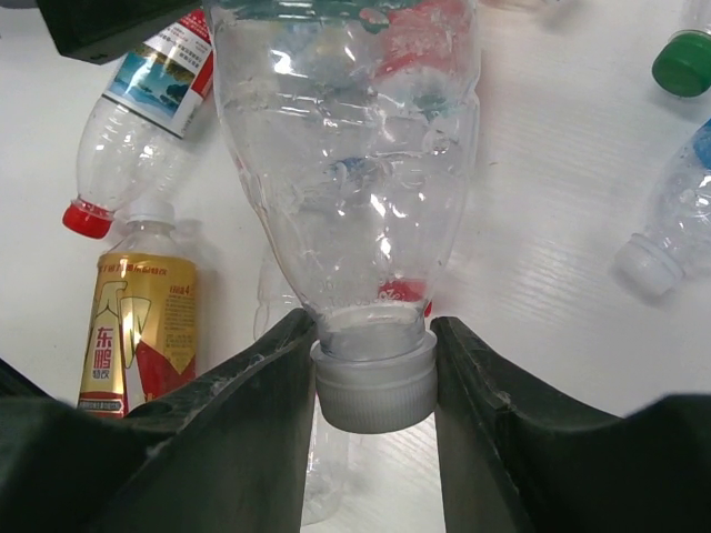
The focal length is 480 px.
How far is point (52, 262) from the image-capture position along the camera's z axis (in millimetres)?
438

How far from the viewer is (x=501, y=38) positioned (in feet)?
1.054

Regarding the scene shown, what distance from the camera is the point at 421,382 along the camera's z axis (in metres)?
0.117

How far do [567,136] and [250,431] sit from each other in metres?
0.291

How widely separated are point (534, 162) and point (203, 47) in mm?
254

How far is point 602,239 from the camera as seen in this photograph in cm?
27.9

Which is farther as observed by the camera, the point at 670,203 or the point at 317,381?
the point at 670,203

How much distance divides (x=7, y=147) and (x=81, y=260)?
163 millimetres

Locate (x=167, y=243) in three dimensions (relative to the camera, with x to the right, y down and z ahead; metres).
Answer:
(-0.139, -0.017, 0.364)

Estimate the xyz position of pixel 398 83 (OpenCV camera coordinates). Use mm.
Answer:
(11, -48, 124)

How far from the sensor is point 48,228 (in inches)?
17.61

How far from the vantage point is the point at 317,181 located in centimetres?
11.8

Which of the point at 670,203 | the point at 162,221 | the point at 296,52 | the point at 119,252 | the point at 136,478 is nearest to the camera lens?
the point at 136,478

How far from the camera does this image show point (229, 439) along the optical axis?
0.061m

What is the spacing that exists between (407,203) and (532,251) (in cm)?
19.9

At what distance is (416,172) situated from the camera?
0.121 meters

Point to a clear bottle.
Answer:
(349, 144)
